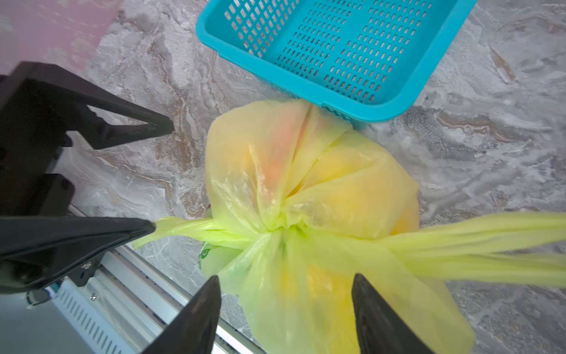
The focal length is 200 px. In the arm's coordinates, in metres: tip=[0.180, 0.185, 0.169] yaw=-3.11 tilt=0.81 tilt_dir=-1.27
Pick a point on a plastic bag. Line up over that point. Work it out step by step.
Plastic bag: at (313, 196)
Going straight down, the gripper lands at: (318, 258)
Gap right in the image ≈ 0.012 m (as if seen from straight overhead; perspective puts the point's pixel left of the landing spot)
Gap up in the image ≈ 0.047 m
Image right, in the arm's axes = (cos(yaw), sin(yaw)) = (cos(-3.11), sin(-3.11)) = (-1.000, -0.032)
Image up, in the arm's axes = (-sin(yaw), cos(yaw)) = (0.032, -1.000)
Move = gap right × image right + gap up × image up = 0.012 × (-1.000, -0.032) + 0.047 × (0.032, -1.000) = (-0.010, -0.047) m
New position = tip + move = (0.180, 0.185) + (-0.010, -0.047) = (0.170, 0.138) m
Length of the move = √((-0.010)² + (-0.047)²) = 0.048 m
Already lined up (within 0.02 m)? 0.048 ≥ 0.02, so no
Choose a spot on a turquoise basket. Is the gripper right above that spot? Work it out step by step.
Turquoise basket: at (352, 55)
Going straight down, the gripper lands at: (318, 258)
Gap right in the image ≈ 0.067 m
Gap up in the image ≈ 0.261 m
Image right, in the arm's axes = (cos(yaw), sin(yaw)) = (cos(-3.11), sin(-3.11)) = (-1.000, -0.032)
Image up, in the arm's axes = (-sin(yaw), cos(yaw)) = (0.032, -1.000)
Move = gap right × image right + gap up × image up = 0.067 × (-1.000, -0.032) + 0.261 × (0.032, -1.000) = (-0.059, -0.263) m
New position = tip + move = (0.180, 0.185) + (-0.059, -0.263) = (0.121, -0.078) m
Length of the move = √((-0.059)² + (-0.263)²) = 0.270 m
Lined up (within 0.02 m)? 0.270 ≥ 0.02, so no
